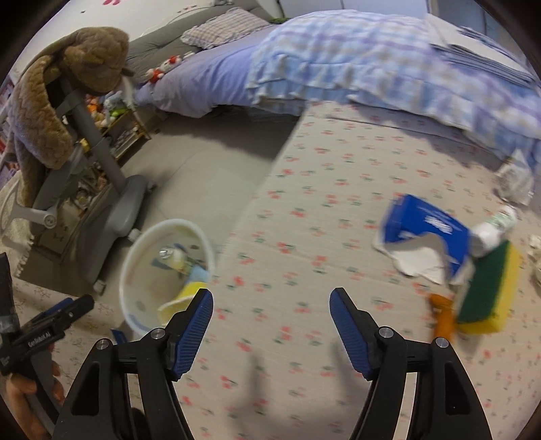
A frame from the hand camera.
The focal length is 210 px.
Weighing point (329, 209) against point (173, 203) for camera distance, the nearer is point (329, 209).
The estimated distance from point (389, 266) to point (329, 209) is four inches.
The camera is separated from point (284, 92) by fifteen inches.
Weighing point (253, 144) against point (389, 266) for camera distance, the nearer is point (389, 266).
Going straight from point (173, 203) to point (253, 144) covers seventeen inches.
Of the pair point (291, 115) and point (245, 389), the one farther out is point (291, 115).
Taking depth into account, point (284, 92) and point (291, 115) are nineteen inches apart.
